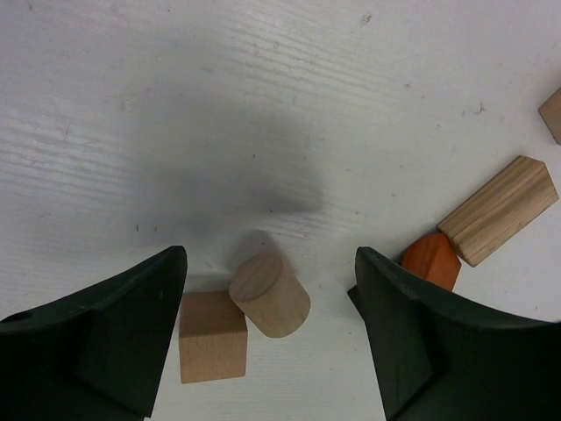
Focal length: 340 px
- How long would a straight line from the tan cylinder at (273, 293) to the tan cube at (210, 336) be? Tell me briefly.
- Looks like 0.033 metres.
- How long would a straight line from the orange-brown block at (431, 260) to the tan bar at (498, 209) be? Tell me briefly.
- Looks like 0.044 metres.
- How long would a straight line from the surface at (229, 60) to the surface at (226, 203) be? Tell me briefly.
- Looks like 0.060 metres.
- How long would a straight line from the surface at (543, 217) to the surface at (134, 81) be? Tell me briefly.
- Looks like 0.237 metres.
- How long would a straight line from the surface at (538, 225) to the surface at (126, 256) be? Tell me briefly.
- Looks like 0.239 metres.
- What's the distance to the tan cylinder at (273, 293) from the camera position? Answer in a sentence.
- I'd say 0.150 metres.
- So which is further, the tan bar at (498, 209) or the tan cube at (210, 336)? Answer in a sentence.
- My answer is the tan bar.
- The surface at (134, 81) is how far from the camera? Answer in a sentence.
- That's 0.128 metres.
